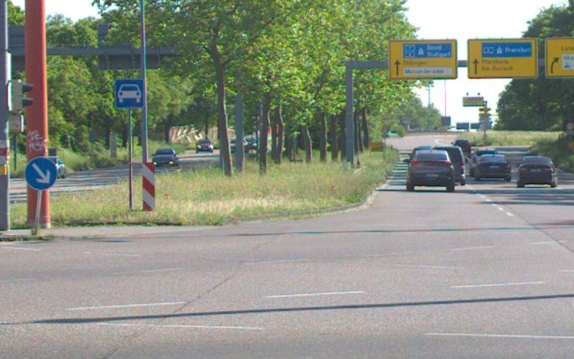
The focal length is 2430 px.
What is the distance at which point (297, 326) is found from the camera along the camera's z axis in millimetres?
21150

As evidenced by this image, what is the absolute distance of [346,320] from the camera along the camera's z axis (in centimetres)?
2205

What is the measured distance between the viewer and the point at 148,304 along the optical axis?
80.2ft

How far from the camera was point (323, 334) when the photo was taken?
66.6 ft

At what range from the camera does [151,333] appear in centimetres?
2050

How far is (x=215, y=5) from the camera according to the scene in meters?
80.0

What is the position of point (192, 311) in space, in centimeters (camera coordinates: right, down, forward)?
(-90, 125, 2323)

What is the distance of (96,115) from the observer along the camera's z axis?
43.5m

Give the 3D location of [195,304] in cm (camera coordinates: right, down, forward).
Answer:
(-92, 124, 2441)

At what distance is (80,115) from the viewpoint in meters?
44.1

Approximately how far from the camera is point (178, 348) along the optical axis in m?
18.9
